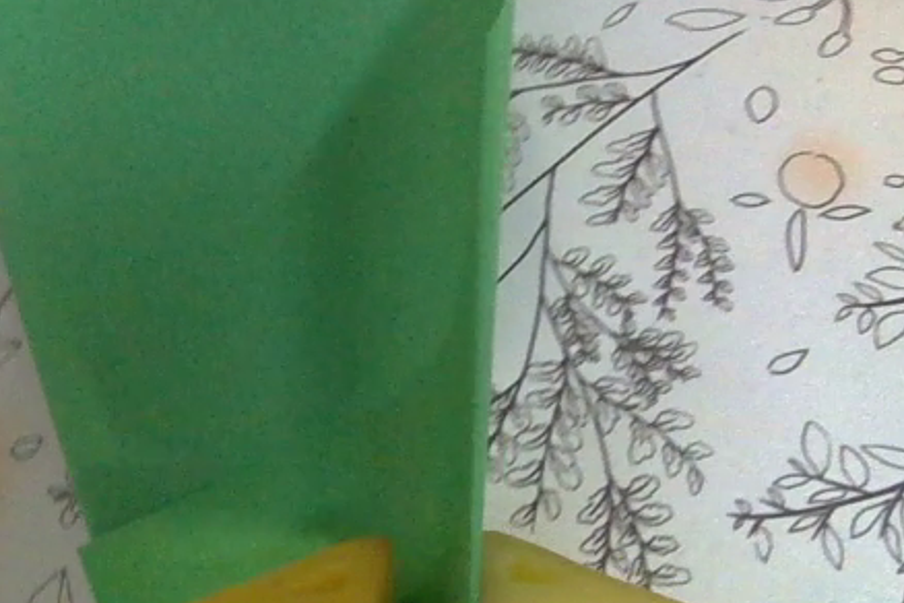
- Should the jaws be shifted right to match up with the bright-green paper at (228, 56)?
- no
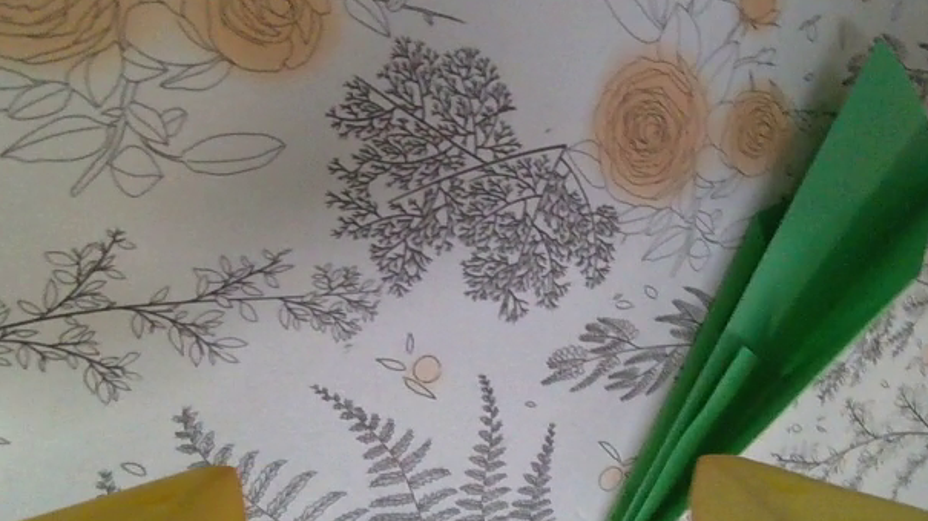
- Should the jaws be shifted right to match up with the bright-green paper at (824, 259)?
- yes
